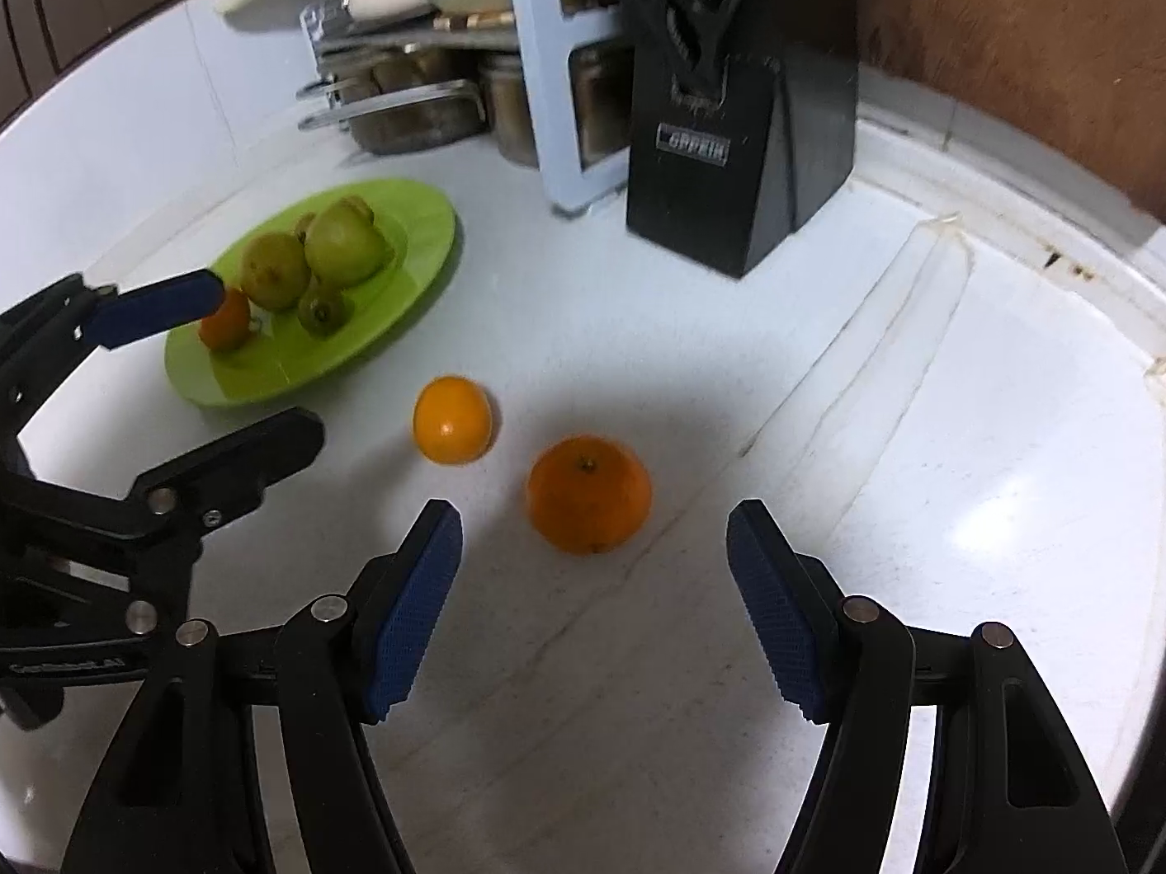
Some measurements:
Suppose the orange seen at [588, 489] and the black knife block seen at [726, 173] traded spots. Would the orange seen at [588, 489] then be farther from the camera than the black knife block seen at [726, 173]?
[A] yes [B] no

A

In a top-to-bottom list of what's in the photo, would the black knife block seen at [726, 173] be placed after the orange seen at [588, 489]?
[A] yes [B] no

B

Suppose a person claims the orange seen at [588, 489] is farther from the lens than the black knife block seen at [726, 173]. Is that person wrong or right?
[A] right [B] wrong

B

